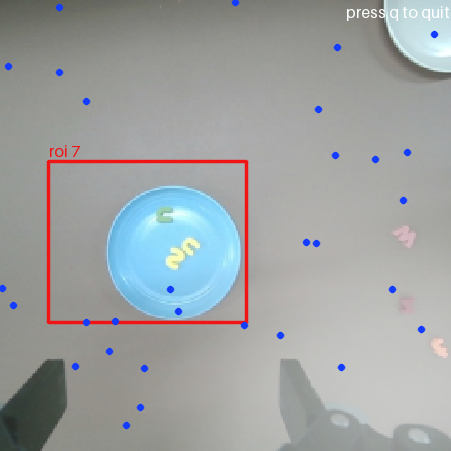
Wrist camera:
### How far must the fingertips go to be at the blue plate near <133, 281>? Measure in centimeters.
39.5 centimeters from the fingertips.

